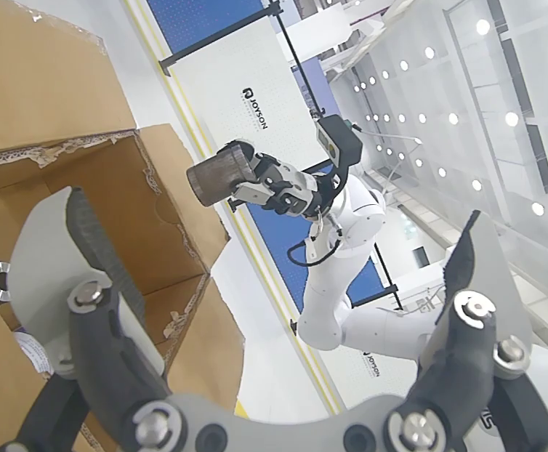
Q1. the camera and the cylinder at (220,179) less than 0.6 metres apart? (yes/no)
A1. Yes

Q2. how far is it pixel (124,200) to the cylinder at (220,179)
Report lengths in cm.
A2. 16.6

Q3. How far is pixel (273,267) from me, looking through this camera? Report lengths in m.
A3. 3.645

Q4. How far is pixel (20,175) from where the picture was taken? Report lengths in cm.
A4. 37.5

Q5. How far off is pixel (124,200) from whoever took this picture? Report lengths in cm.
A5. 49.1

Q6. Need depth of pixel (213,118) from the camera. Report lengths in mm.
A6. 3161

